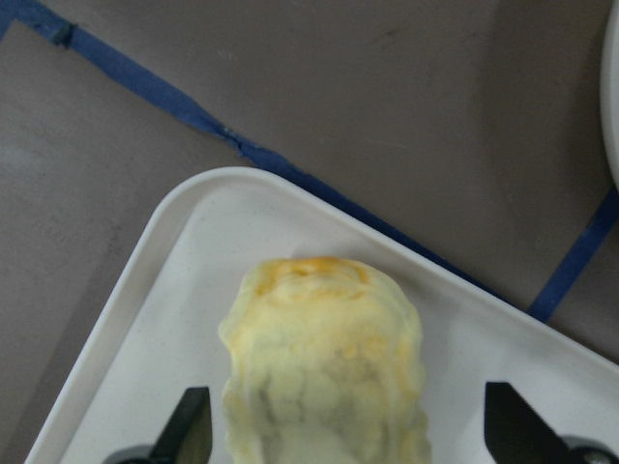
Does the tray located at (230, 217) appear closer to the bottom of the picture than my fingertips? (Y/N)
N
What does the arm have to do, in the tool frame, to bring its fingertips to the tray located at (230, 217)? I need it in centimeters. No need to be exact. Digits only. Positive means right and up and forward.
-4, 6, 2
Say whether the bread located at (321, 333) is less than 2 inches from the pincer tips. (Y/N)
Y
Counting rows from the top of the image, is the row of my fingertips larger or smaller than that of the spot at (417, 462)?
smaller
